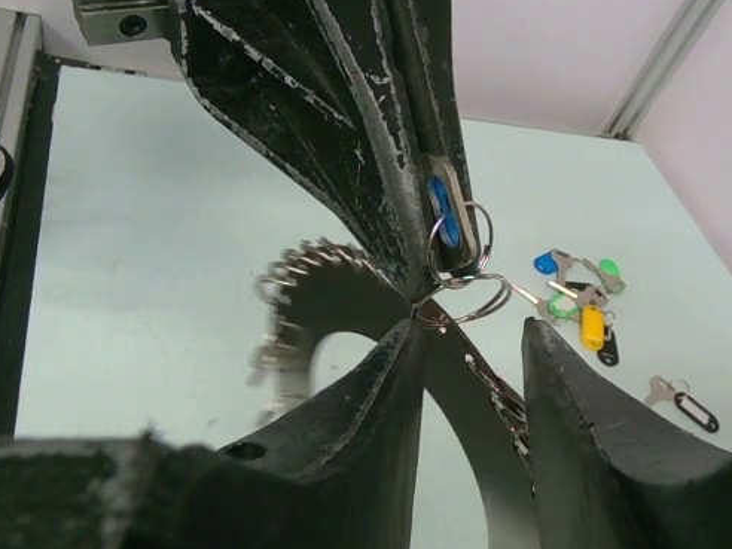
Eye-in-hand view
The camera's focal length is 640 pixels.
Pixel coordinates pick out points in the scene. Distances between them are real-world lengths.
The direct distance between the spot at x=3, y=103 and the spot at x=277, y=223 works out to 24.2 cm.
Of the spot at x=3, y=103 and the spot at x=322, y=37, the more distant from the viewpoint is the spot at x=3, y=103.
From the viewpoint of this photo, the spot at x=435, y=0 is 12.4 cm away.
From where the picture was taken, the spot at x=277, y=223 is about 56.9 cm away.
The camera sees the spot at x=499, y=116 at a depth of 85.9 cm.
